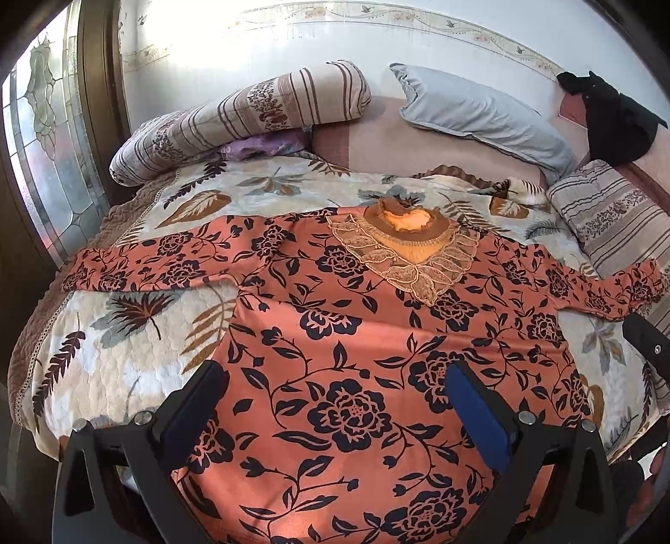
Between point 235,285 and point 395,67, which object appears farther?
point 395,67

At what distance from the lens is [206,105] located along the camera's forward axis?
0.472m

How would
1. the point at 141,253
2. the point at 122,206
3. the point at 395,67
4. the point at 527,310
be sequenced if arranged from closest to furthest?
the point at 527,310 < the point at 141,253 < the point at 122,206 < the point at 395,67

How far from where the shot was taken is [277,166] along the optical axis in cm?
60.4

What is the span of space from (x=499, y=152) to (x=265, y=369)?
2.572 ft

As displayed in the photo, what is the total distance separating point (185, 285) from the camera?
1.020 feet

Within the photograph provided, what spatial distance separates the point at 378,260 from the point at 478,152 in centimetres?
51.3

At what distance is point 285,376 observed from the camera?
0.239 meters

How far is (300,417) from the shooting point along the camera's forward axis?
20.7 cm

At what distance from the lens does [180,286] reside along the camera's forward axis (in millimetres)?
310

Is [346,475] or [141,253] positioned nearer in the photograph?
[346,475]

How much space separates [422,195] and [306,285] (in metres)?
0.392

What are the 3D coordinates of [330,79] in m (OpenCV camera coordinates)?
(-0.008, -0.402, 0.432)

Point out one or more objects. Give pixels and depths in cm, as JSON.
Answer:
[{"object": "bed", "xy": [121, 355], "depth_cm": 23.8}]

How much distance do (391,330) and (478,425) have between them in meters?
0.198

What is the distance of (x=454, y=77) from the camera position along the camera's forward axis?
22.21 inches

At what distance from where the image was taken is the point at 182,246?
386mm

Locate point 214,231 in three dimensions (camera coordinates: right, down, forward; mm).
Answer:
(-203, -70, 403)
